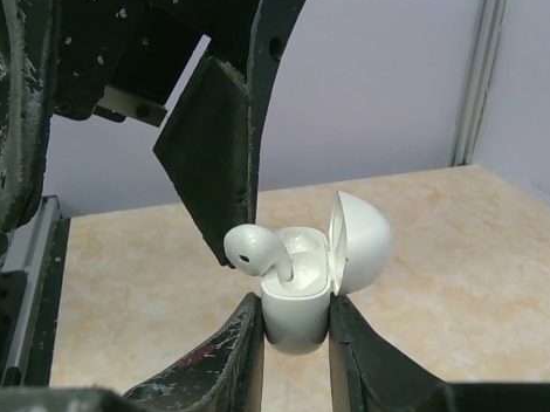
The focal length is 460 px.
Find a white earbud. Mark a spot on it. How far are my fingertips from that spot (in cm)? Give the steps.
Where the fingertips would meet: at (303, 303), depth ≈ 14.9 cm
White earbud: at (254, 246), depth ≈ 13.0 cm
Ahead = object depth − fingertip depth = 13.0 − 14.9 = -1.9 cm
Right of the fingertips ≈ -1.3 cm
Down from the fingertips ≈ -1.9 cm
Total distance = √(ahead² + right² + down²) = √((-1.9)² + (-1.3)² + (-1.9)²) = 3.0 cm
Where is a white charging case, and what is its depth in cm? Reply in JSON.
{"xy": [296, 307], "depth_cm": 12.5}
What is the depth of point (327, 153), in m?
0.822
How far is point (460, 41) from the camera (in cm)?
80.3
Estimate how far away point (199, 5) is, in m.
0.165
